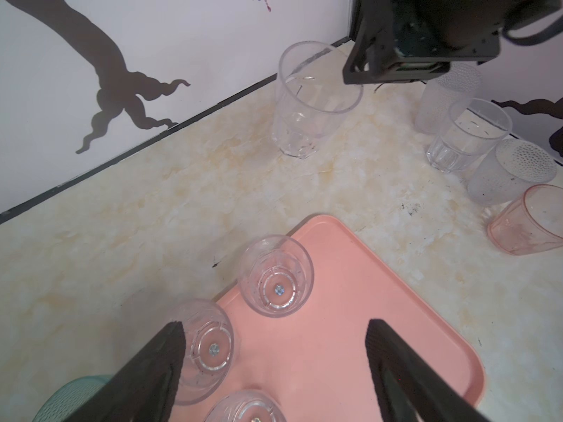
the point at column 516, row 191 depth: 335 mm
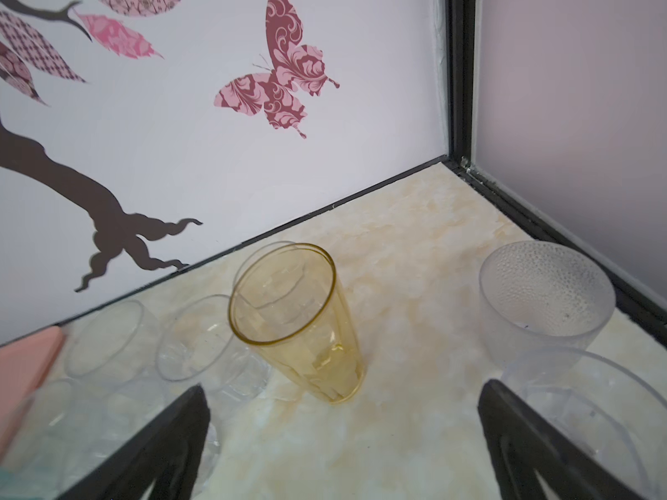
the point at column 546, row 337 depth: 164 mm
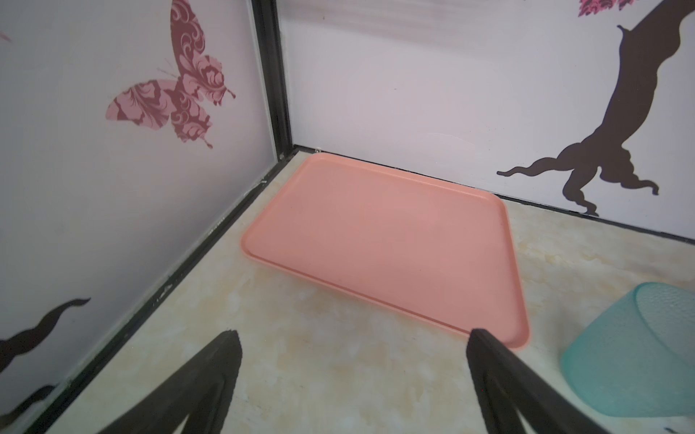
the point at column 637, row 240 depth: 400 mm
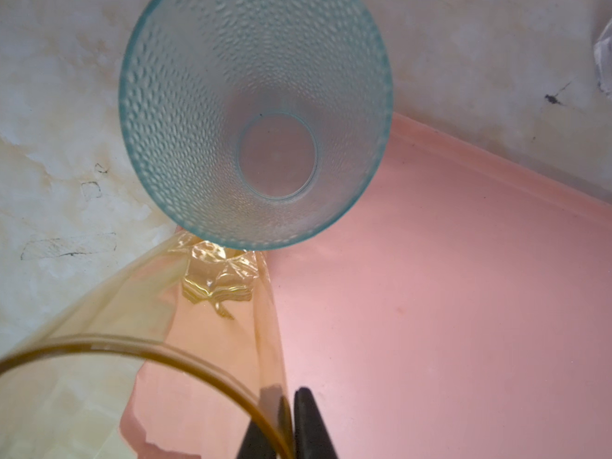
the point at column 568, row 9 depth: 202 mm
